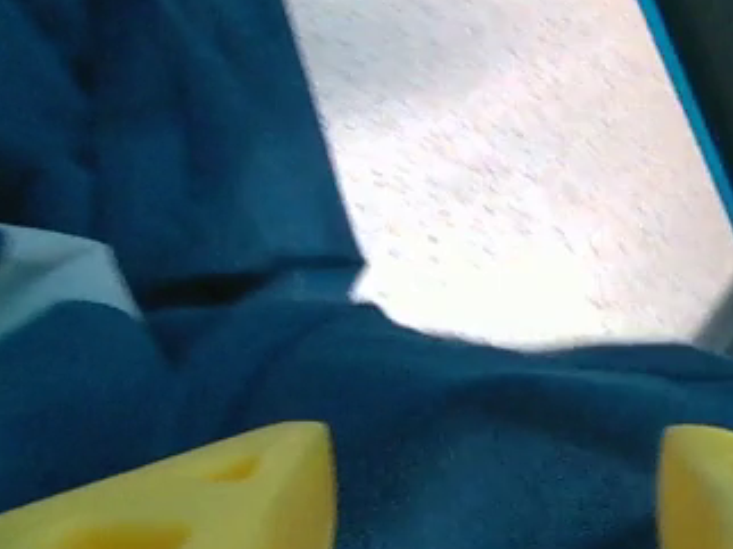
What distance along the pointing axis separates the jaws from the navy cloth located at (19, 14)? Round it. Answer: about 19 centimetres
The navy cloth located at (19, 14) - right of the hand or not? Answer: no
